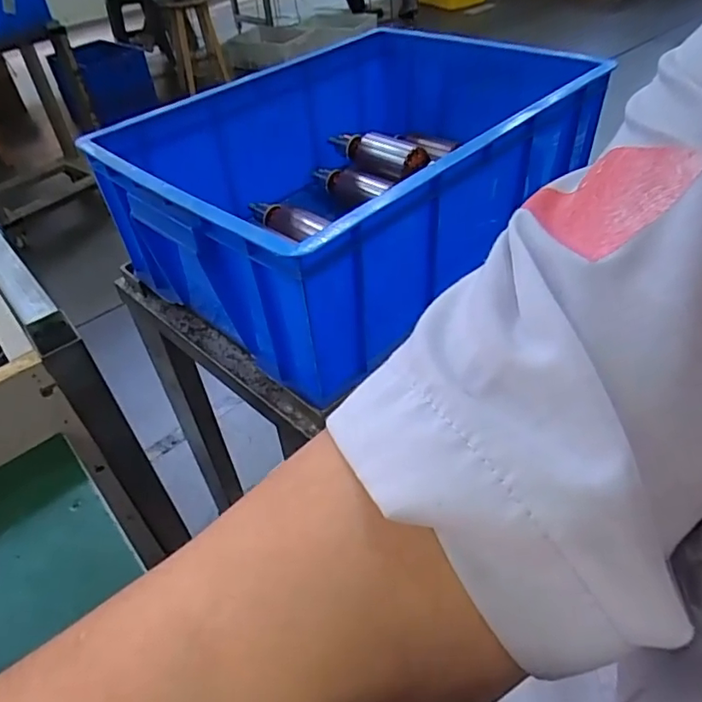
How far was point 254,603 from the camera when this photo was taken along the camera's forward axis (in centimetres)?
10.6

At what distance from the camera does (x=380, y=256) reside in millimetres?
448

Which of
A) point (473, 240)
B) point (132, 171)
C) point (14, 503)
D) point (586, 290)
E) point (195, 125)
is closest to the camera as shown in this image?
point (586, 290)

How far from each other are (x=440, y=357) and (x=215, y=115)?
613 mm

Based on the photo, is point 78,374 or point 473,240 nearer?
point 78,374

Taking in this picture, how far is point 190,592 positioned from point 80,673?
0.02m

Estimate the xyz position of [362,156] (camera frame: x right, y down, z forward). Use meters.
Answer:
(0.014, -0.251, 0.701)

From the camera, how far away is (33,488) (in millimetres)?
384

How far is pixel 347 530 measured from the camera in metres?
0.12

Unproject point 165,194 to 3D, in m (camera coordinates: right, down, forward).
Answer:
(-0.151, -0.128, 0.441)

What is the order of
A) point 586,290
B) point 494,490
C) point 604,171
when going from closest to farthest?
point 494,490 → point 586,290 → point 604,171

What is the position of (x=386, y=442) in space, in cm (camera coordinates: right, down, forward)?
(0.8, 2.0, 12.1)

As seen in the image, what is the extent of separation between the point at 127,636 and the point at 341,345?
380 millimetres

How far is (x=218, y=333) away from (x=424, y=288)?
8.68 inches

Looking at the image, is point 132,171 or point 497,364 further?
point 132,171

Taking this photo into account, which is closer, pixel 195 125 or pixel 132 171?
pixel 132 171

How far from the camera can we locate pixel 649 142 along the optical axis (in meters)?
0.15

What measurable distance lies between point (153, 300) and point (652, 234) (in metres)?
0.58

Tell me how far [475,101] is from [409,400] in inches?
33.38

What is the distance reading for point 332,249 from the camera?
38.9 centimetres

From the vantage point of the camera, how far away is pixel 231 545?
0.11 meters

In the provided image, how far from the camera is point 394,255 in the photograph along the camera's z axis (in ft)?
1.52

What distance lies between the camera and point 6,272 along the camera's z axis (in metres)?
0.50
